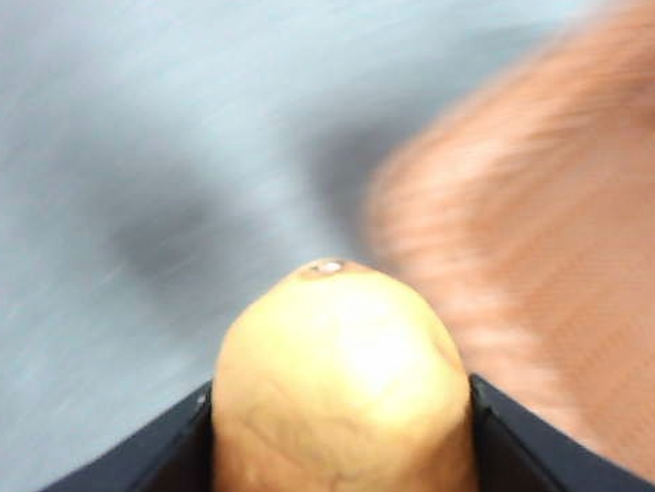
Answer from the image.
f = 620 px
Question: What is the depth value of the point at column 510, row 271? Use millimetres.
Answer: About 337 millimetres.

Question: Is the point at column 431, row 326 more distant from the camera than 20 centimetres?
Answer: no

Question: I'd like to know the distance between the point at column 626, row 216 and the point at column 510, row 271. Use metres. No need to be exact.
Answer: Roughly 0.08 metres in a straight line.

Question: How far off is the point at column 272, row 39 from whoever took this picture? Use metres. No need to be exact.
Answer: It's roughly 0.40 metres from the lens.

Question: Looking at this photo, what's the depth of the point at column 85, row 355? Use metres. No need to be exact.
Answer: Looks like 0.32 metres.

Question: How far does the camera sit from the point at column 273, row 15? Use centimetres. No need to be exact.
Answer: It's 41 centimetres away.

